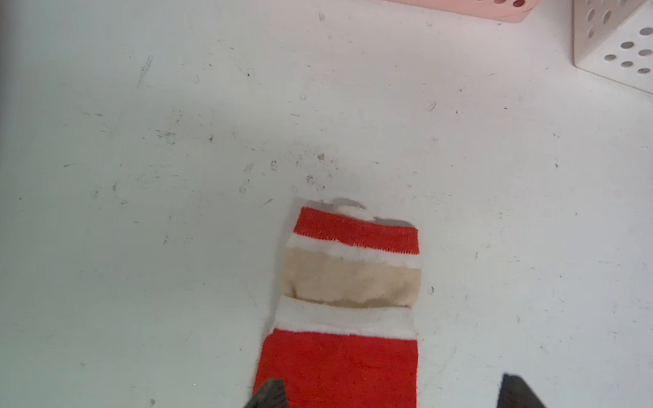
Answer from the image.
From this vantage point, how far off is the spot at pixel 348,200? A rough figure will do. approx. 23 centimeters
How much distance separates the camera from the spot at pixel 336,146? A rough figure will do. approx. 23 centimeters
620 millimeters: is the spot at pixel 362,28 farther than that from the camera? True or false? false
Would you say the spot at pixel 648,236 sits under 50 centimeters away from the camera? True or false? true
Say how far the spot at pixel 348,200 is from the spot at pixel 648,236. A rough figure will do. approx. 21 centimeters
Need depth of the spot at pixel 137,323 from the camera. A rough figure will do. approx. 21 centimeters
